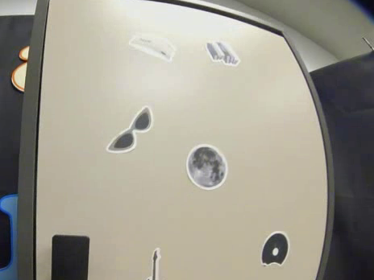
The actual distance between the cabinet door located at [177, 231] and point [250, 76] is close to 9 inches.
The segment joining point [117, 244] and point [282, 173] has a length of 8 inches.
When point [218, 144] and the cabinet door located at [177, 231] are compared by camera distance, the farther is point [218, 144].
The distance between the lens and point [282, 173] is 12 inches.
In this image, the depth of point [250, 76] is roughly 13 inches.
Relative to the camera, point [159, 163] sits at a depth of 10 inches.
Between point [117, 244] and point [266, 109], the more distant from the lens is point [266, 109].
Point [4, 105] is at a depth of 23 inches.
